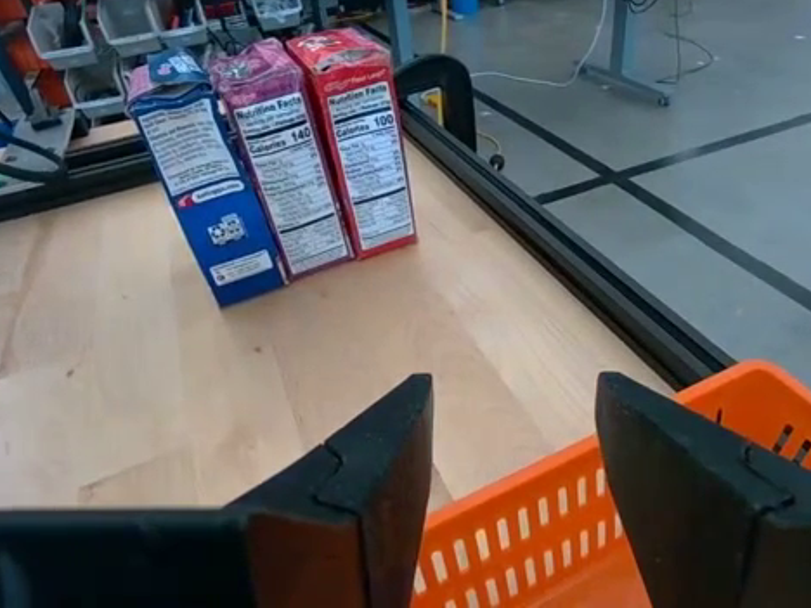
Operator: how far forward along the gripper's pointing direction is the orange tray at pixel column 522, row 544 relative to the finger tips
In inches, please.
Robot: 1.5 in
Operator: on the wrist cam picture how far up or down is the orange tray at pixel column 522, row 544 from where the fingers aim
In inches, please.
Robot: Down by 3.0 in
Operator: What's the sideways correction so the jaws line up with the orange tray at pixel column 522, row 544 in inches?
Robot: Right by 0.4 in
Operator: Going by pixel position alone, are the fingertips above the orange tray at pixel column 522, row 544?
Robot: Yes
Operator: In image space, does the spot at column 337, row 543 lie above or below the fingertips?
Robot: Below
